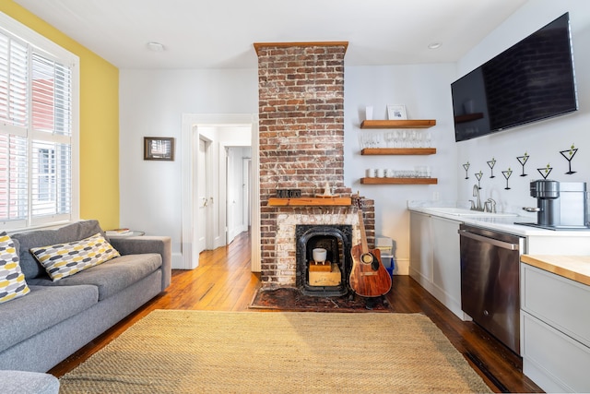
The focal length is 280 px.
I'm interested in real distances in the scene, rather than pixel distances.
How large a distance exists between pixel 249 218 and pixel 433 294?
5562mm

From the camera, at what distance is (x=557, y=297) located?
4.97 ft

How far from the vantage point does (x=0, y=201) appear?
2.32m

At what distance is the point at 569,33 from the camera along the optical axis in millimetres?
1837

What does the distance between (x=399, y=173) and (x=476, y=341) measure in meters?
2.08

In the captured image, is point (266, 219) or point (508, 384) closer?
point (508, 384)

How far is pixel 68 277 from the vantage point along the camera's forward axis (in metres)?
2.19

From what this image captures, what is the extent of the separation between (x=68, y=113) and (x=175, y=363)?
2793 millimetres

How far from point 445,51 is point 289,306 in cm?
338

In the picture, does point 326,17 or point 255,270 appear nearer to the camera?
point 326,17

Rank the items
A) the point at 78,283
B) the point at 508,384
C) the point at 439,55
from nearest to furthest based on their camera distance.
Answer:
the point at 508,384 < the point at 78,283 < the point at 439,55

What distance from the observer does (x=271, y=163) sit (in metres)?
3.18

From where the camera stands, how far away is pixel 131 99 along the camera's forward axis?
3854mm

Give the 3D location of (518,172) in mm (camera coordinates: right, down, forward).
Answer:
(2045, -228, 2605)

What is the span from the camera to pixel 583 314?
4.49 feet

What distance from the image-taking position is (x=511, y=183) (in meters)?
2.71

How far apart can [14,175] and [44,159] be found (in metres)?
0.36

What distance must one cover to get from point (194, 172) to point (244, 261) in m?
1.51

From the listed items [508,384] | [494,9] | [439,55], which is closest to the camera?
[508,384]

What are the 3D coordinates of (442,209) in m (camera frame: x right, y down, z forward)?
(1.65, 0.14, 3.17)

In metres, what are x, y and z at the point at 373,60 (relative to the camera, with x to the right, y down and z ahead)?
(0.99, -1.71, 3.57)

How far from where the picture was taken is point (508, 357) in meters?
1.91
